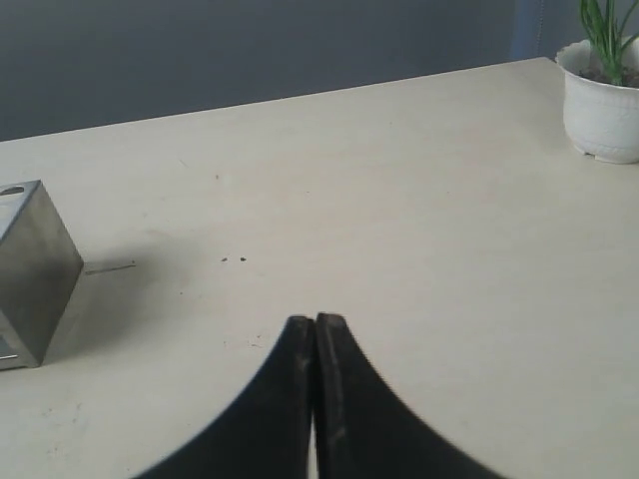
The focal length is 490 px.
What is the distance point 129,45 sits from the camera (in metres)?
0.875

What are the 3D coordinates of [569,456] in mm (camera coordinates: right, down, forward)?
(129, 122, 254)

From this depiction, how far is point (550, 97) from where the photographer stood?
0.571 meters

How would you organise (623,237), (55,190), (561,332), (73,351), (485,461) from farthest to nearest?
(55,190), (623,237), (73,351), (561,332), (485,461)

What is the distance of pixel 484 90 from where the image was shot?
60.8 cm

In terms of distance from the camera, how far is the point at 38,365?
343 mm

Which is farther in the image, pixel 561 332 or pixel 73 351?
pixel 73 351

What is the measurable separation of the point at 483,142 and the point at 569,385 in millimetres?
286

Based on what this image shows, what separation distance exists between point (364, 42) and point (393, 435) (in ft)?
2.974

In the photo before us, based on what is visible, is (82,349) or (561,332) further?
(82,349)

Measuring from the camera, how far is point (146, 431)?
0.294m

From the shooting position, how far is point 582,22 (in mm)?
474

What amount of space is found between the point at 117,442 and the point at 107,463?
0.012m

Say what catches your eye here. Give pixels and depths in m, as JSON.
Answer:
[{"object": "white potted plant", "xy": [602, 89], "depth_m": 0.417}]

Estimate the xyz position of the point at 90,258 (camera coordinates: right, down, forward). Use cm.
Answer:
(-19.8, 3.5, 43.1)

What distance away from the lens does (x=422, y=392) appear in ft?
0.961

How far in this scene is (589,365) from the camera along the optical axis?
0.294 metres

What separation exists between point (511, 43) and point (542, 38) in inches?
2.09
